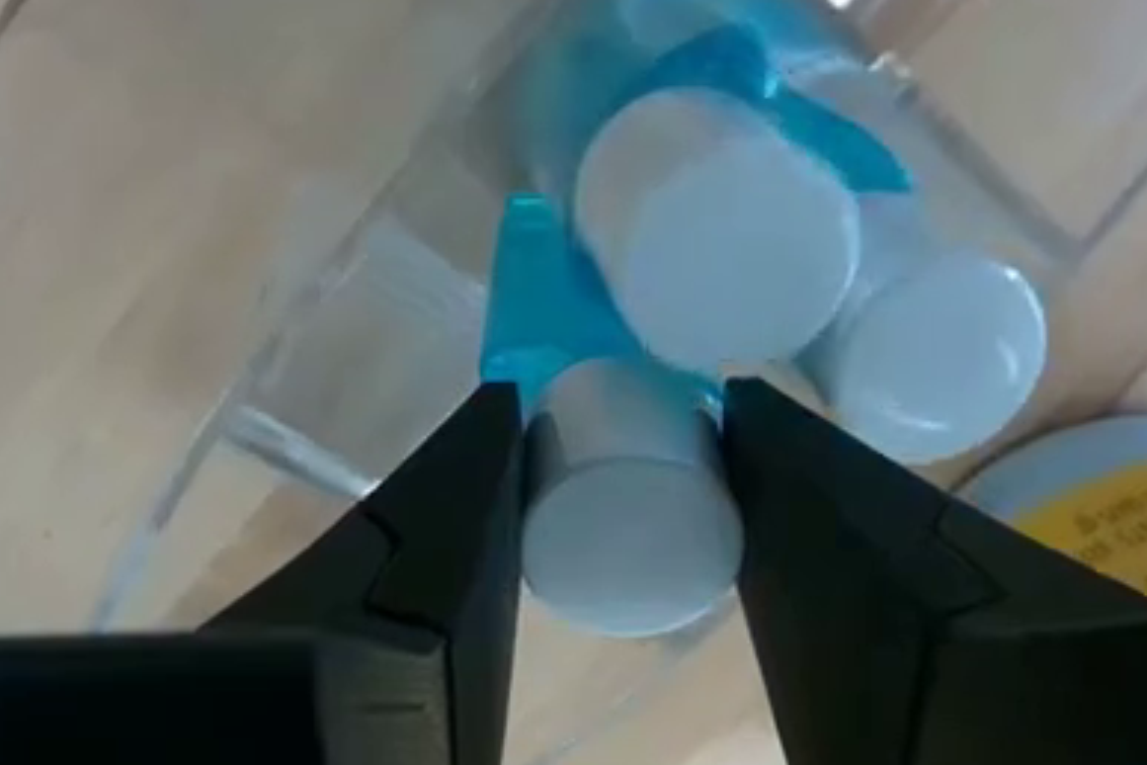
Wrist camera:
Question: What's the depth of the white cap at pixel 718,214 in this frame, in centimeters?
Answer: approx. 8.3 centimeters

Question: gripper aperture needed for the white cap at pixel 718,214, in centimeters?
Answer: approx. 2.7 centimeters

